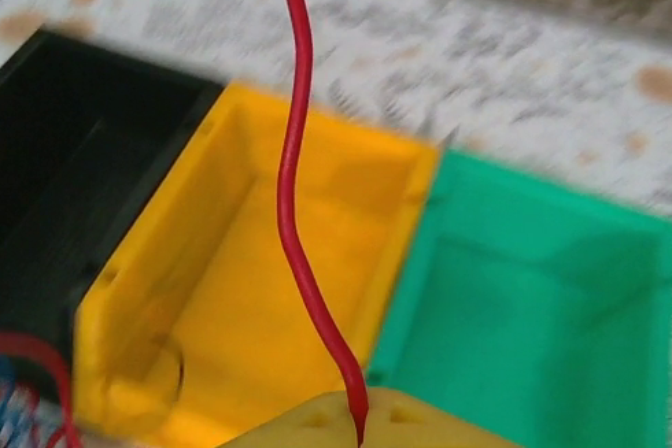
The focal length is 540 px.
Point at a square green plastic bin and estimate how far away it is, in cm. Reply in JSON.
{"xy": [528, 325], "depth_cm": 30.5}
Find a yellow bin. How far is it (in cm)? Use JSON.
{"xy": [199, 345], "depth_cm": 29.4}
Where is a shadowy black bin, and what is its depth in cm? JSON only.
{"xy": [32, 184], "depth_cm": 32.3}
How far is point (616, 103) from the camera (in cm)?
39.7
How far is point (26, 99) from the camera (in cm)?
30.1
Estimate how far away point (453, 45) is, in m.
0.42
